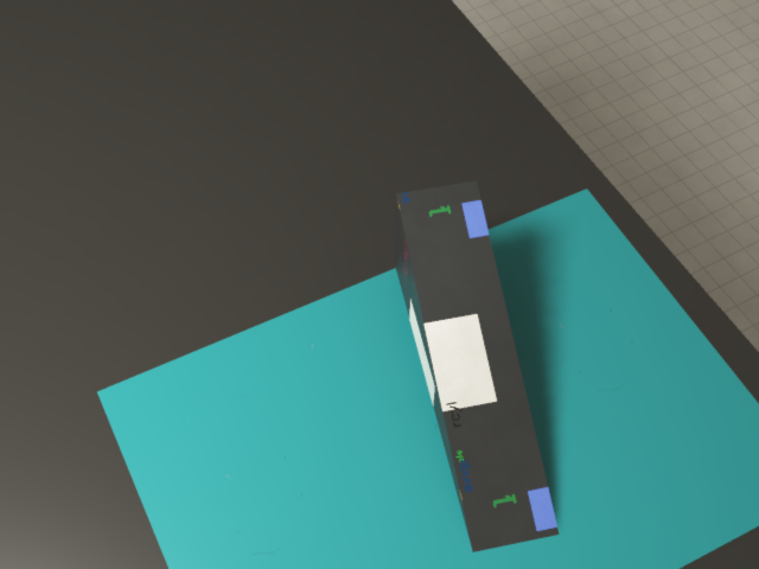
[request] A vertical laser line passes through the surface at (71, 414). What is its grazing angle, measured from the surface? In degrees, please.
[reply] Around 90 deg.
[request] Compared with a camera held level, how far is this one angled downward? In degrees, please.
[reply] Around 55 deg.
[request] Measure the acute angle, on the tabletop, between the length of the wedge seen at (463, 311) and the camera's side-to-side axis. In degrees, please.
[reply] Around 78 deg.
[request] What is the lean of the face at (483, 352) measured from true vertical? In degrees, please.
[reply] Around 70 deg.
